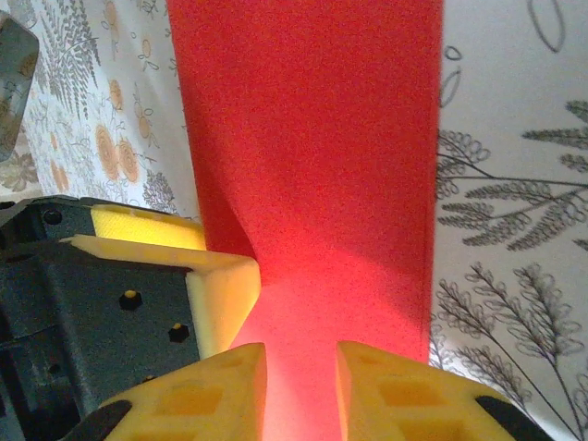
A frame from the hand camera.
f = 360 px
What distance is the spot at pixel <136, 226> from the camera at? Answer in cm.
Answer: 15.3
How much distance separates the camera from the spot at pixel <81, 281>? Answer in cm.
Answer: 9.2
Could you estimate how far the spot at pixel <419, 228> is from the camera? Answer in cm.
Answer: 9.0
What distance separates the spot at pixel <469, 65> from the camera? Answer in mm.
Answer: 72
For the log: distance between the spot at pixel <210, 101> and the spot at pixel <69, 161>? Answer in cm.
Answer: 28.7
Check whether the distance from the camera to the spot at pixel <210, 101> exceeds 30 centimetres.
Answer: no
